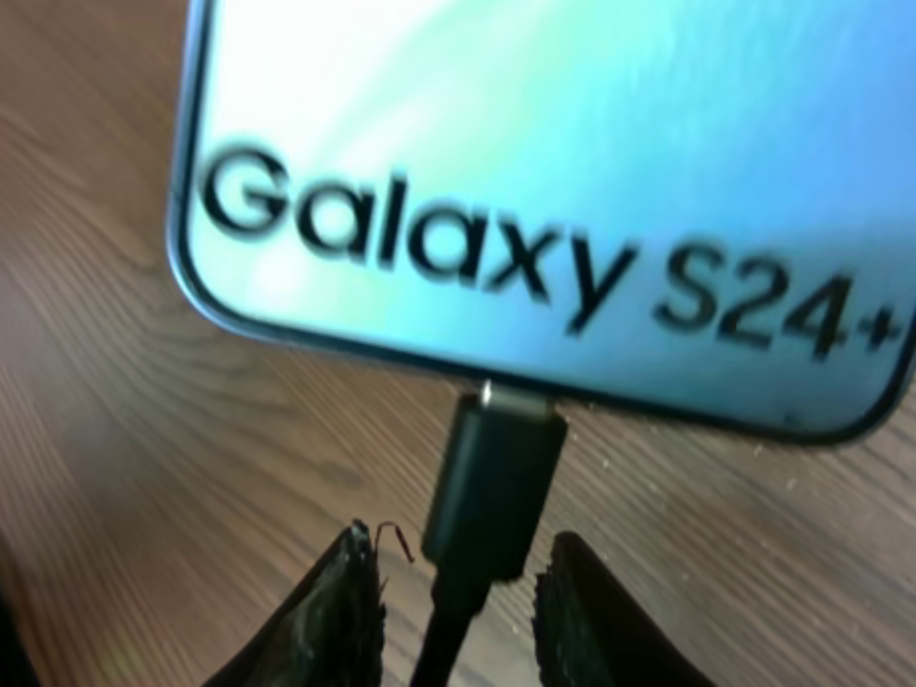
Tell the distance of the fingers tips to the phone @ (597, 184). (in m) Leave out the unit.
0.061
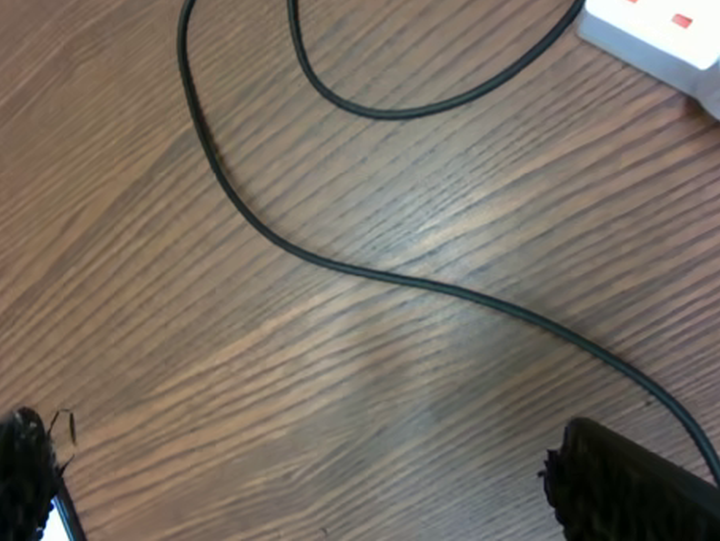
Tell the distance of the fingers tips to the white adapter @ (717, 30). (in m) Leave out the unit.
0.228
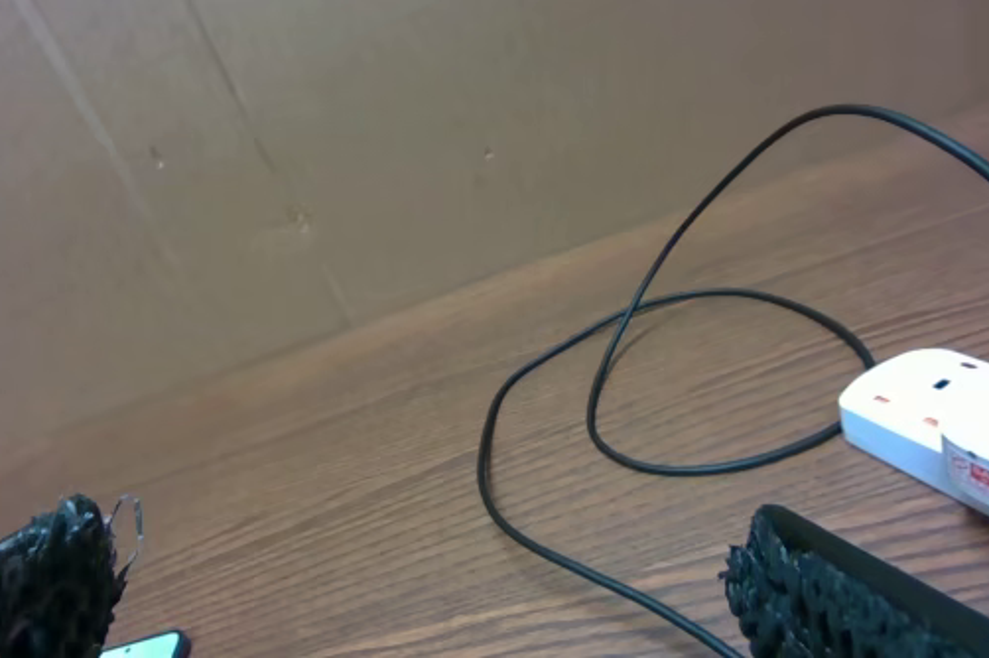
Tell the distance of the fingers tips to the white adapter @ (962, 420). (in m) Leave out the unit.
0.244
